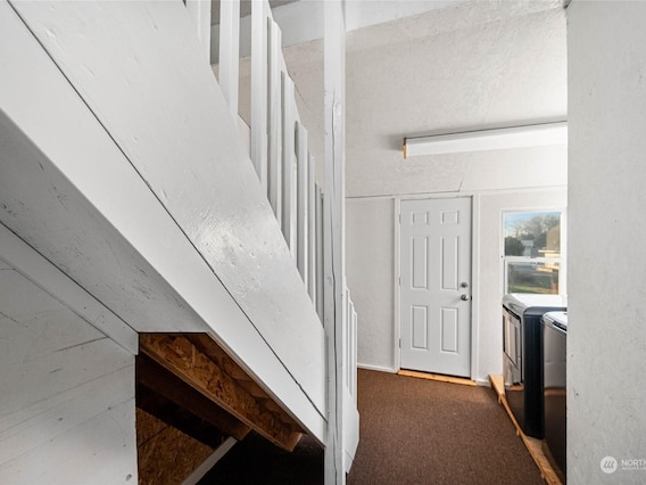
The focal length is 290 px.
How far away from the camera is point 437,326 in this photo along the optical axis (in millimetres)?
3135

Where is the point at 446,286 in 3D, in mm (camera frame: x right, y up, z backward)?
(1320, -468, -3091)

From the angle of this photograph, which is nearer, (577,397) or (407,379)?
(577,397)

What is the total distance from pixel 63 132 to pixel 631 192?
1.22 metres

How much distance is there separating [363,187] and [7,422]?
9.50 feet

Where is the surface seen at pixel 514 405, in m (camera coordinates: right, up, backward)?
(1.43, -1.22, -2.16)

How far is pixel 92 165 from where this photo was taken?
13.5 inches

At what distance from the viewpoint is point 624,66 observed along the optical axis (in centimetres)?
80

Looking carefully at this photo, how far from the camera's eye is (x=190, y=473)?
169 cm

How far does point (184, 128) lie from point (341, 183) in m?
0.75

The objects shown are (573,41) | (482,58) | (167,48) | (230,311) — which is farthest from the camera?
(482,58)

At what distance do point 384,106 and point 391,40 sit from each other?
0.67m

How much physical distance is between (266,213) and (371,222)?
2709mm

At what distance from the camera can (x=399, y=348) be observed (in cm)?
322

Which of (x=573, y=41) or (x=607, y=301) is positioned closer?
(x=607, y=301)

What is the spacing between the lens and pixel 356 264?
11.1 feet

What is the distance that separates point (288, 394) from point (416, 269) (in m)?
2.58

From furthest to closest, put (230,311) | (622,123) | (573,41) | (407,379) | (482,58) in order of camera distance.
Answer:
(407,379) → (482,58) → (573,41) → (622,123) → (230,311)

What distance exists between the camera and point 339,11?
3.56 ft

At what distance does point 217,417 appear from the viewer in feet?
5.15

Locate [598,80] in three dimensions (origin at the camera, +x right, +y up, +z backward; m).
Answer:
(0.86, 0.51, -0.91)

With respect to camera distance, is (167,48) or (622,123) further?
(622,123)

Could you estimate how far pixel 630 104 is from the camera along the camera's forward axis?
30.9 inches
